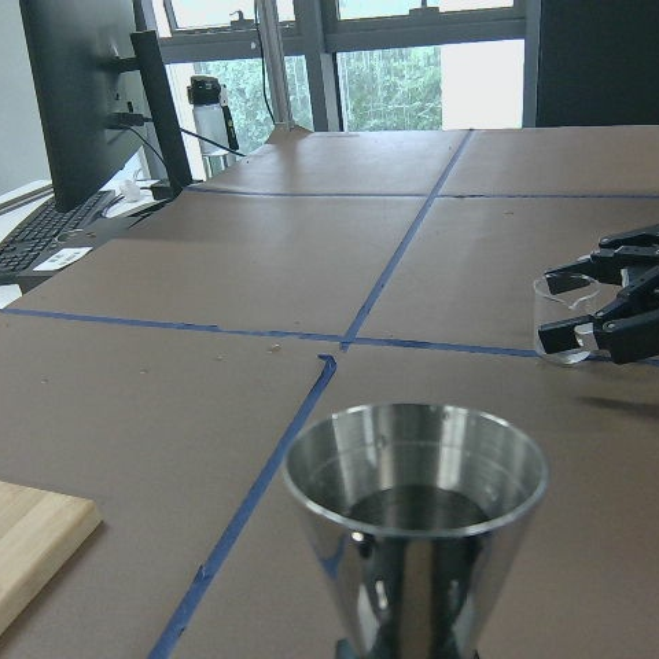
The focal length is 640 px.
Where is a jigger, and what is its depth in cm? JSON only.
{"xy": [416, 494], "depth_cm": 21.2}
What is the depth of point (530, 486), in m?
0.195
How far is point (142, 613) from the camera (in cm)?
34.1
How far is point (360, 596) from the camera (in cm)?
17.4
